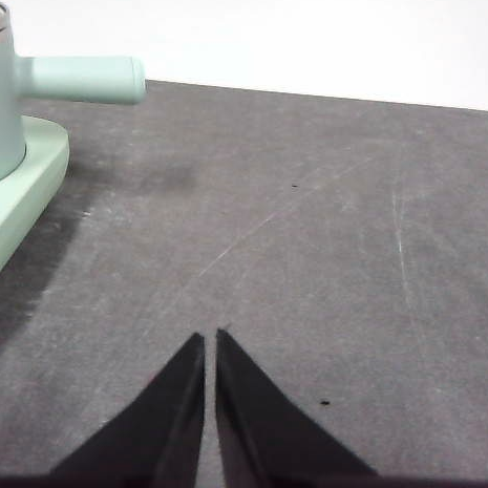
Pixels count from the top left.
How wide do my fingers need to spread to hold the protruding handle @ x=113, y=79? -> 2.8cm or so.
I'm curious how long the protruding handle @ x=113, y=79 is. -> Probably 8.0cm.
What's the camera depth reading for the protruding handle @ x=113, y=79? -> Somewhere near 31.3cm.
